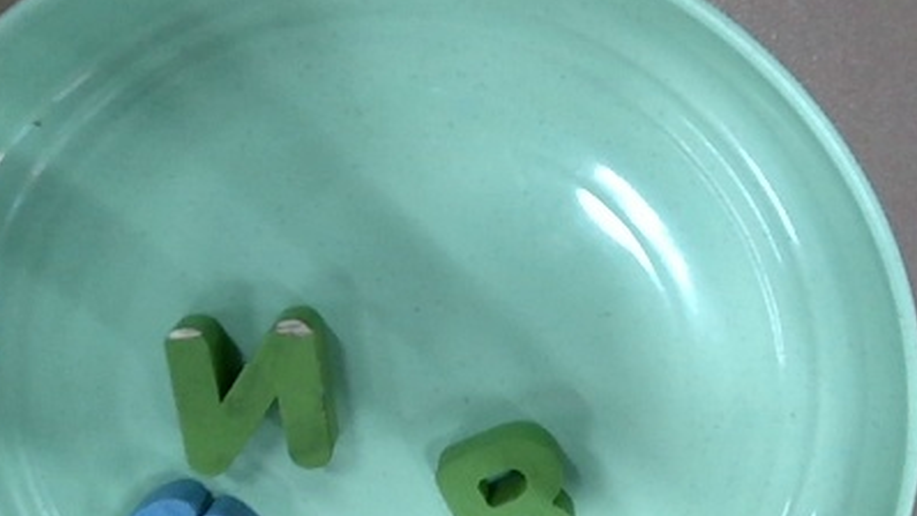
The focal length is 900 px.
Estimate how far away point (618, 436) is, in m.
0.186
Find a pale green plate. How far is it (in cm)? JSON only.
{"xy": [443, 123], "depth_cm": 16.8}
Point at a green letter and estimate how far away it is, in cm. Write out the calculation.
Pixel: (222, 399)
Opposite edges: (177, 397), (331, 384)
Apparent span = √((331 - 177)² + (397 - 384)²) = 155 px
True span ≈ 3.0 cm
Distance = focal length · true span / apparent span = 900 · 3.0 / 155 = 17.4 cm
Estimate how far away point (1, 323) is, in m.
0.169
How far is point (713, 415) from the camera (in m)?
0.185
